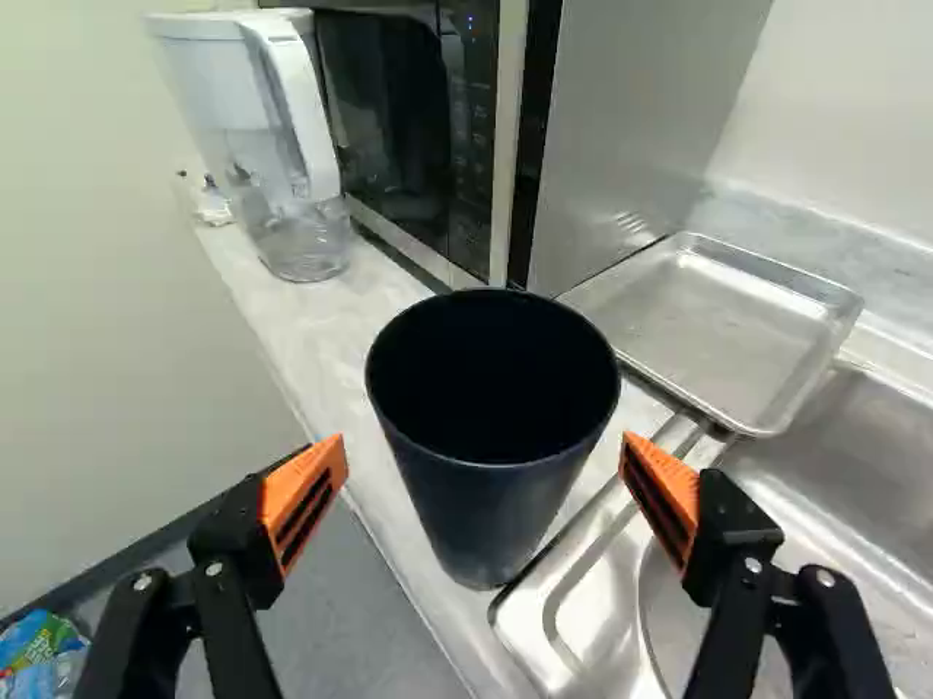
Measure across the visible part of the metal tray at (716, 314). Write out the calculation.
Physical span ≈ 24.6 cm
Edge pixels: (627, 259), (820, 378)
Apparent span = √((820 − 627)² + (378 − 259)²) = 227 px
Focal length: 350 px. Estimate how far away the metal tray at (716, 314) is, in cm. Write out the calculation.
Depth = focal length × physical span / apparent span = 350 × 24.6 / 227 = 37.9 cm
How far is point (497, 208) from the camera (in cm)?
28.4
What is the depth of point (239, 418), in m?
1.013
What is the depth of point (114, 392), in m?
0.770
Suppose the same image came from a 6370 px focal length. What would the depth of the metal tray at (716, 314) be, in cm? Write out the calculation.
Depth = focal length × physical span / apparent span = 6370 × 24.6 / 227 = 690.3 cm
